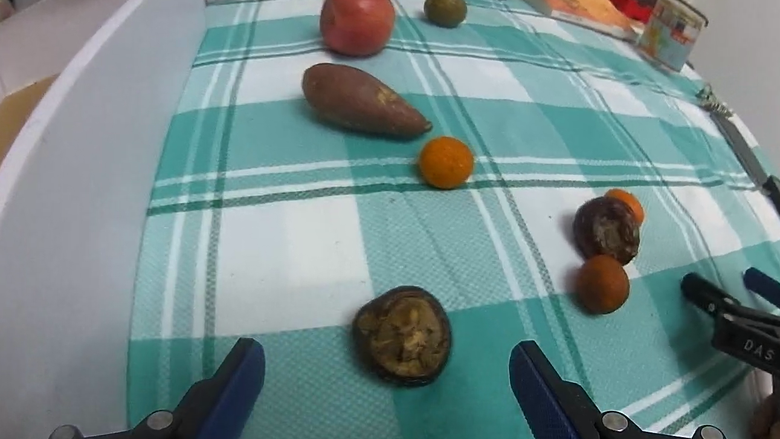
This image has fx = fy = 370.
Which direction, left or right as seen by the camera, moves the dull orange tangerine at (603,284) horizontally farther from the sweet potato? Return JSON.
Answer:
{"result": "right"}
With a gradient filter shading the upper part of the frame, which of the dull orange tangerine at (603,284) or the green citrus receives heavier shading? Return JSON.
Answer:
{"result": "the green citrus"}
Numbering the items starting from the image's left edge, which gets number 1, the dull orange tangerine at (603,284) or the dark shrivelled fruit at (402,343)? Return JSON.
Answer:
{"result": "the dark shrivelled fruit"}
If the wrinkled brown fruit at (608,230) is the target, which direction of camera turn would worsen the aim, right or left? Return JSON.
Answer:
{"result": "left"}
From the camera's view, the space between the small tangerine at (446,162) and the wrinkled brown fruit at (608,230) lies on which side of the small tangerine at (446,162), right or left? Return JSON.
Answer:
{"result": "right"}
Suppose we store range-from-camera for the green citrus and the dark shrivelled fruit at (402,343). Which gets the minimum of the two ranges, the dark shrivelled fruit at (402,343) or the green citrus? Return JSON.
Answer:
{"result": "the dark shrivelled fruit"}
